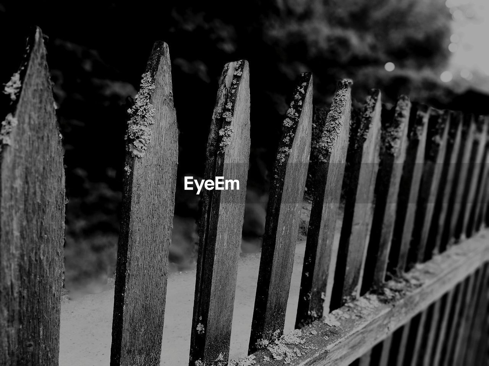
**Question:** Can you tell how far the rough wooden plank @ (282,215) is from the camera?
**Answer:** The depth is 0.530 m.

